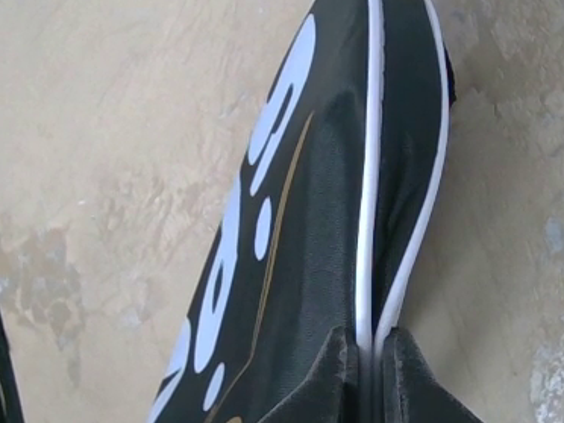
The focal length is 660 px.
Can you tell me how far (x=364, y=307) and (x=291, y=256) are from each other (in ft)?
0.180

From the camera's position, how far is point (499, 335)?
0.990 feet

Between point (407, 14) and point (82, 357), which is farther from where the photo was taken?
point (82, 357)

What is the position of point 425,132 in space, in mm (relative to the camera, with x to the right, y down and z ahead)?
(33, -18, 152)

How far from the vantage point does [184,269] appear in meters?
0.410

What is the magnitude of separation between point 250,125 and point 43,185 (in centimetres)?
17.9

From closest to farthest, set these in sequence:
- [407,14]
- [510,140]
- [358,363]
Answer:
[358,363], [407,14], [510,140]

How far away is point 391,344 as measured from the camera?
0.124m

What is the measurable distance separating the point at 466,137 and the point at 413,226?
0.173 metres

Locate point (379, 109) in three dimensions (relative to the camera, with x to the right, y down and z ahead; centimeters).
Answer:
(2.3, -2.3, 15.3)

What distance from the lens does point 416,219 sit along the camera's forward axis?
0.457ft

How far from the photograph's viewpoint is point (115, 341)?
45.7cm

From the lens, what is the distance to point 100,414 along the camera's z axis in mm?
480

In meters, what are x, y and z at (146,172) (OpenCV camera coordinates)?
(-0.079, -0.023, 0.414)

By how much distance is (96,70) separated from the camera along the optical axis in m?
0.424

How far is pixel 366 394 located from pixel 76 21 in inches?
14.99

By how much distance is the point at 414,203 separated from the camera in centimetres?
14.2

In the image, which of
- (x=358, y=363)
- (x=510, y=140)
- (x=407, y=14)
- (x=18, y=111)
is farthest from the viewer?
(x=18, y=111)

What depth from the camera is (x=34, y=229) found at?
0.484 metres

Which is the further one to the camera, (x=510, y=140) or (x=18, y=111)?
(x=18, y=111)

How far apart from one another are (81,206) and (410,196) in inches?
13.64

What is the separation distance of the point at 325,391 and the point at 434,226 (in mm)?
224

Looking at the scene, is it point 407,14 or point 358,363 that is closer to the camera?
point 358,363
